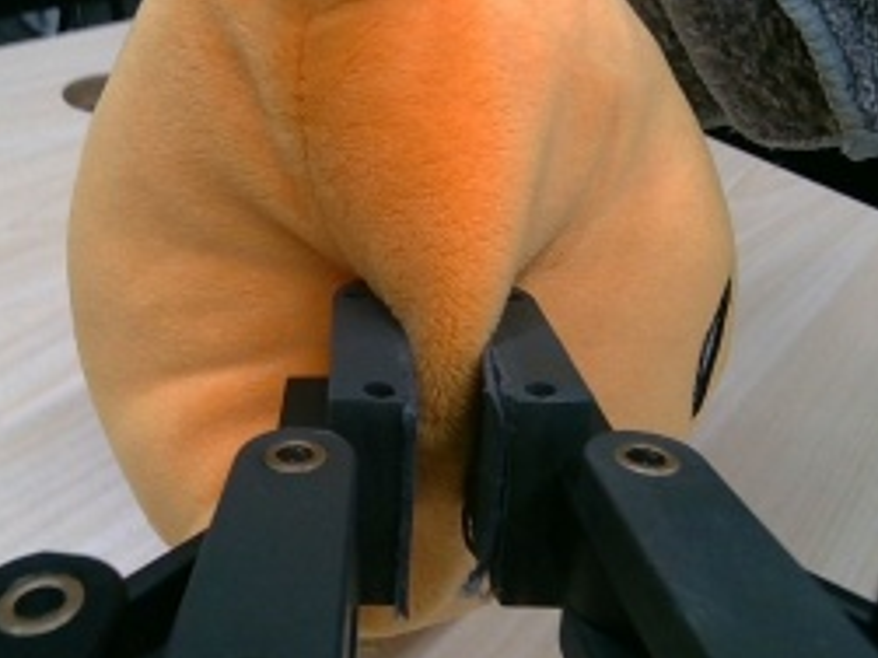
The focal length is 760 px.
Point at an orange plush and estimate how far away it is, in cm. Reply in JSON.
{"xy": [397, 117], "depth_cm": 8.0}
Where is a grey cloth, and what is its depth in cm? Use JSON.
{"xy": [865, 54], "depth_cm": 16.3}
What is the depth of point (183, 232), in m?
0.095
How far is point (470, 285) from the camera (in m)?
0.084
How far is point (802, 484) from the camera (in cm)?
24.2
